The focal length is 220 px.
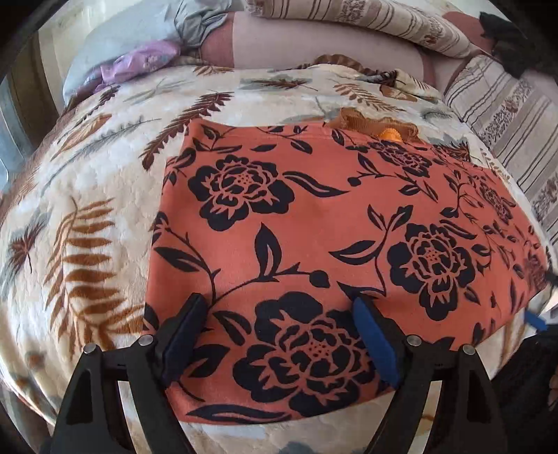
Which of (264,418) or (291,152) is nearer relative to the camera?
(264,418)

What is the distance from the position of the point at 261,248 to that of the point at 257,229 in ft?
0.04

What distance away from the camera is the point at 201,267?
11.9 centimetres

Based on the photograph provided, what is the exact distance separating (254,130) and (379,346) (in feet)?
0.68

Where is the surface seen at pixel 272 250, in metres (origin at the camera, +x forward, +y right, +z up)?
(0.125, -0.003, -0.007)

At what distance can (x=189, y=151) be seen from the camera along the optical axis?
167mm

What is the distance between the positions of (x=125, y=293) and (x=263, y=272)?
3.98 inches

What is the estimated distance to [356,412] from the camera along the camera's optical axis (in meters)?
0.09

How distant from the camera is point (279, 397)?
0.276 feet

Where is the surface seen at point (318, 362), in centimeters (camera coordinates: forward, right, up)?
(9.3, 2.0, -6.2)

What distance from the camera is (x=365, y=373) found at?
0.09 meters

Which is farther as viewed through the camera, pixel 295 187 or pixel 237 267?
pixel 295 187

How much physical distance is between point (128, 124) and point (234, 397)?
0.39m

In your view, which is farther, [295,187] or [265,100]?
[265,100]

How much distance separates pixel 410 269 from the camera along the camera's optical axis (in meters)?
0.12

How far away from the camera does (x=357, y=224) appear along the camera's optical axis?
0.450 ft

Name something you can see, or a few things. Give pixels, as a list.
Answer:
- leaf-print blanket [87,217]
- pink bolster [314,45]

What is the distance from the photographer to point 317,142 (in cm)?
18.9
